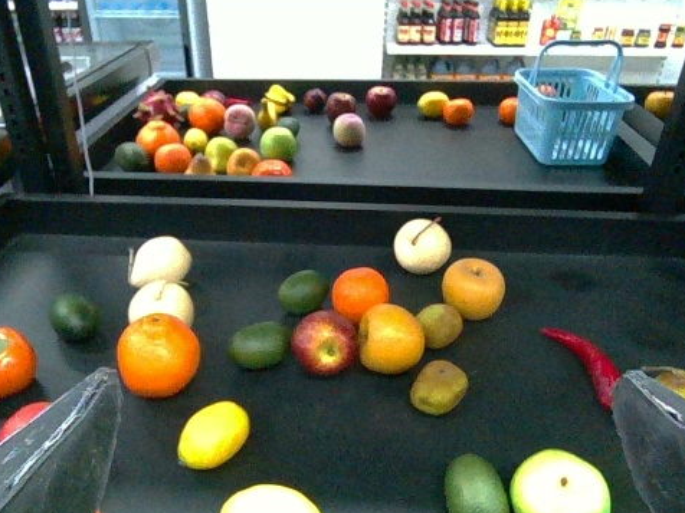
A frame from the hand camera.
From the lens, pixel (153, 102) is about 142.7 cm away.
From the camera's viewpoint, the farther of pixel (137, 315) and pixel (475, 134) is pixel (475, 134).
Measured point to point, pixel (56, 173) and pixel (112, 176) are 9.6 cm apart.
Measured from the camera, the farther of pixel (112, 176) and pixel (471, 431) is pixel (112, 176).
As the crow flies, pixel (153, 102) to pixel (471, 431) is 116.3 cm.
A straight line from pixel (515, 370) to pixel (137, 315) would be 48.4 cm long.
